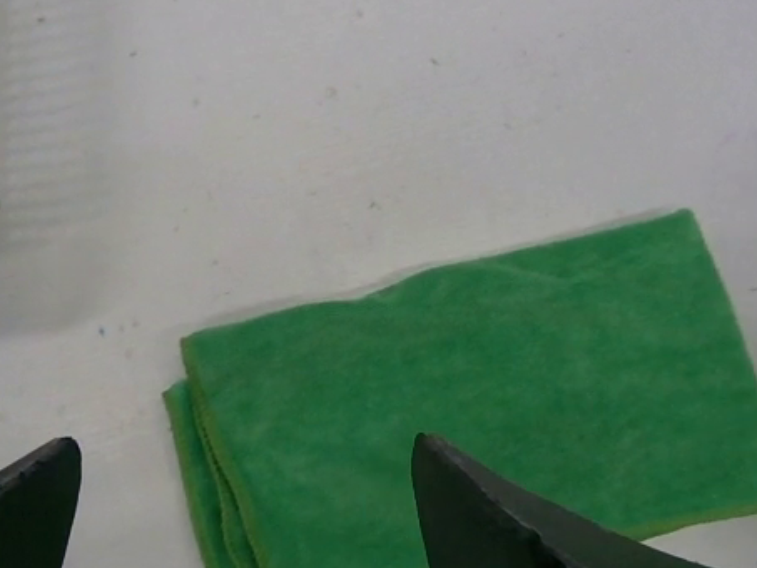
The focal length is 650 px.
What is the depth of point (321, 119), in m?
0.356
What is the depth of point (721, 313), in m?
0.327
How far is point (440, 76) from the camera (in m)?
0.358
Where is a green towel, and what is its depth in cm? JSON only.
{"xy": [582, 363], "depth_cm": 32.4}
